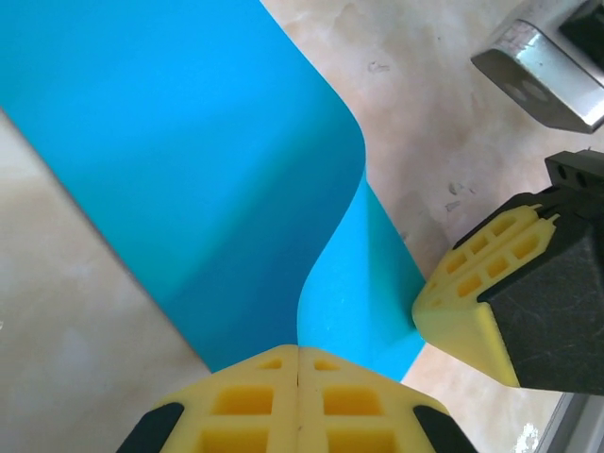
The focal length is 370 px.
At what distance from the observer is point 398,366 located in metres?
0.150

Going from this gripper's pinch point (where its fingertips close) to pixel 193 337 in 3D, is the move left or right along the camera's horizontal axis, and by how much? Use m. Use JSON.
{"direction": "left", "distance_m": 0.032}

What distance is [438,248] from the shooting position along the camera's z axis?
17.8cm

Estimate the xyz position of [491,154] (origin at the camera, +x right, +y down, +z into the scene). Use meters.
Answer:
(0.111, -0.043, 0.210)

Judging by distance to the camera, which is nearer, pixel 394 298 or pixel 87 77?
pixel 87 77

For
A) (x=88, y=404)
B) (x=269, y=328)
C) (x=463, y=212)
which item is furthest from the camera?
(x=463, y=212)

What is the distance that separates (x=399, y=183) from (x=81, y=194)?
4.98 inches

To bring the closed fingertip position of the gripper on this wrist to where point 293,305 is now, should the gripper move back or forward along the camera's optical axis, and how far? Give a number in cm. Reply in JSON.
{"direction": "forward", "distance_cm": 3.6}

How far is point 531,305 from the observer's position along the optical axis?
111 mm

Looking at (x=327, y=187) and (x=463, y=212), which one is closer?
(x=327, y=187)

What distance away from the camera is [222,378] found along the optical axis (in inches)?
2.85

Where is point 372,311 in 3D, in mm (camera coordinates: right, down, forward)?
(29, 31, 140)

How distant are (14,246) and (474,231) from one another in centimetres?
15.8

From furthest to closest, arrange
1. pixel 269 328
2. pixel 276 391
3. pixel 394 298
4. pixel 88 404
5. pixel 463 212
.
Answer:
1. pixel 463 212
2. pixel 394 298
3. pixel 269 328
4. pixel 88 404
5. pixel 276 391

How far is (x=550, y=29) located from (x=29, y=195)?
0.143 meters

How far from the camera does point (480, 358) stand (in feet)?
0.408

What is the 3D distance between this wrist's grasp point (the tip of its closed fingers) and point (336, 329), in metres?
0.032

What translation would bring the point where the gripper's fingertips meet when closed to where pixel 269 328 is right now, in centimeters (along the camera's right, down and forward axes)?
(-1.0, -0.1, 3.1)

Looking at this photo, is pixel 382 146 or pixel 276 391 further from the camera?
pixel 382 146

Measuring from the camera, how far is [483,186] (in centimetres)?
20.3

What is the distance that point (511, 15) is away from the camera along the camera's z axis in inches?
4.21

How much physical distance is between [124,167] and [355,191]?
0.079m

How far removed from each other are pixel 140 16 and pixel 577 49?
0.126m

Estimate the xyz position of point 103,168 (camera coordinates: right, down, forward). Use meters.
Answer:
(-0.055, -0.017, 0.105)

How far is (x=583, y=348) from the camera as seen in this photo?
0.365 feet

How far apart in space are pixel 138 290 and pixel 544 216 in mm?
130

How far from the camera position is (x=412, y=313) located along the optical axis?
150 millimetres
